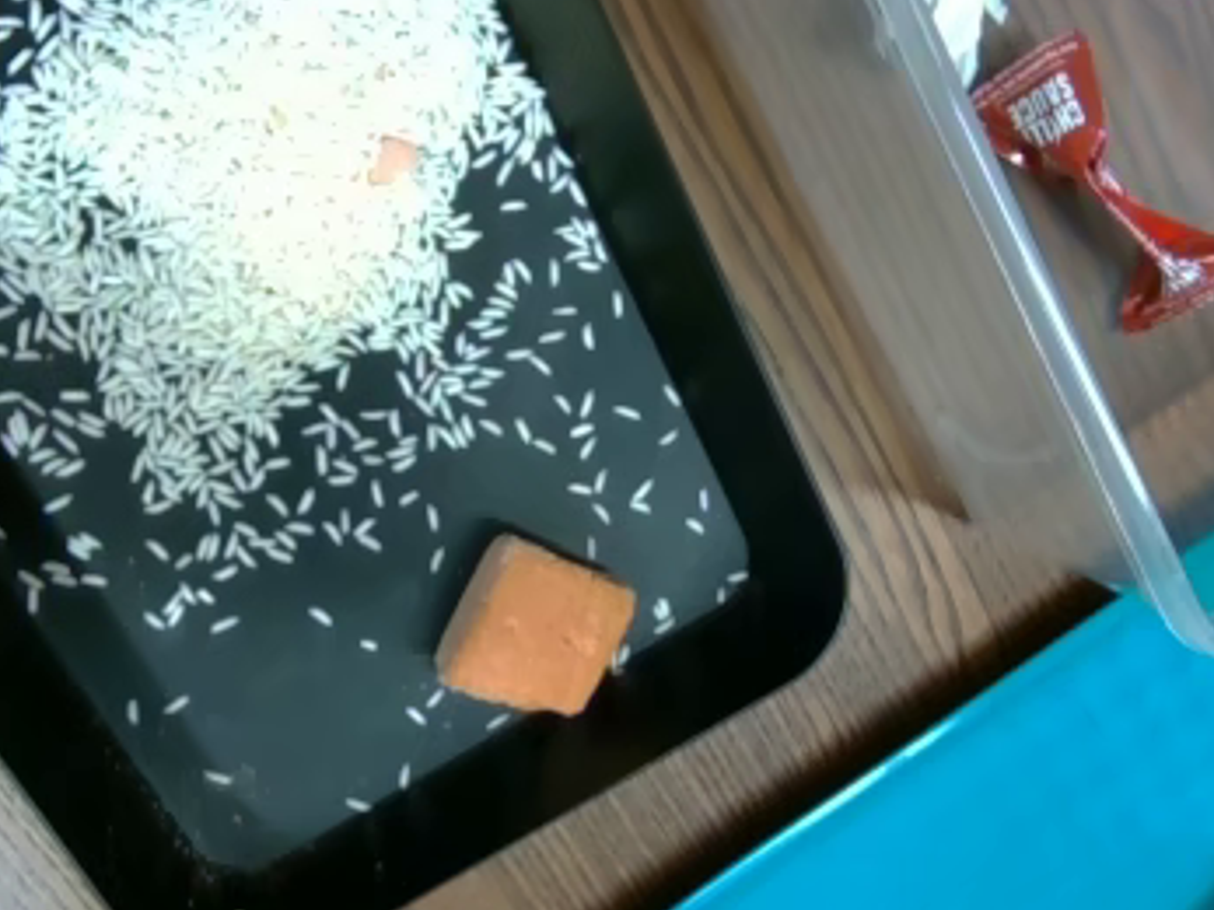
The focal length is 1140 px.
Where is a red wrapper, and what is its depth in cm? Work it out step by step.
Position in the image: (1040, 103)
Opposite edges: (1025, 59), (1202, 307)
Span in pixels = √((1202 − 1025)² + (307 − 59)²) = 305 px
Physical span ≈ 8.0 cm
Depth = focal length × physical span / span in pixels = 1140 × 8.0 / 305 = 29.9 cm
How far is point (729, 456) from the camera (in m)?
0.289
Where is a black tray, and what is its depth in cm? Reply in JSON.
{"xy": [264, 813], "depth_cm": 29.3}
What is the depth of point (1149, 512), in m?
0.218
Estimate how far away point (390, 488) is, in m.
0.281
